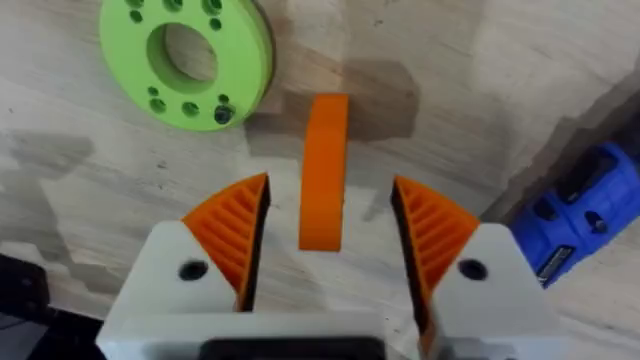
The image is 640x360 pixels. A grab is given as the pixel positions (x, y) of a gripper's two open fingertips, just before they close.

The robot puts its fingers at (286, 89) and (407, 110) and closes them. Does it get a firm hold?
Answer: No

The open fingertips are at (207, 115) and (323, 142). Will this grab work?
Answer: No

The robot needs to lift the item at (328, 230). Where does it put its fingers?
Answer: [[284, 175], [368, 178]]

